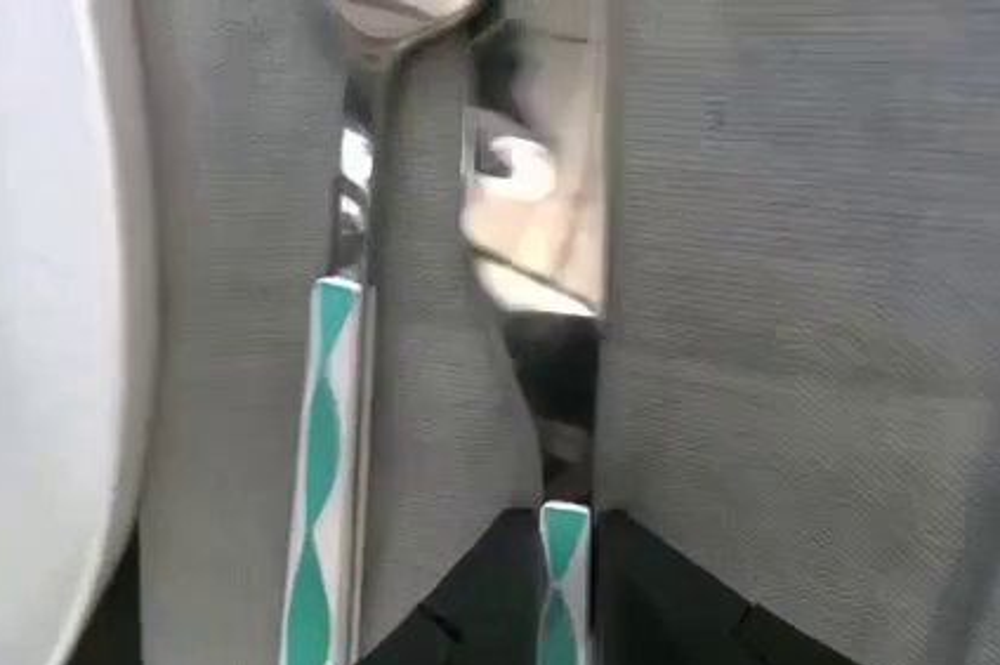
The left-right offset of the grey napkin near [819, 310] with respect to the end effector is 23 mm to the right.
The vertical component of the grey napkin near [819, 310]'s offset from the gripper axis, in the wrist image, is 38 mm up.
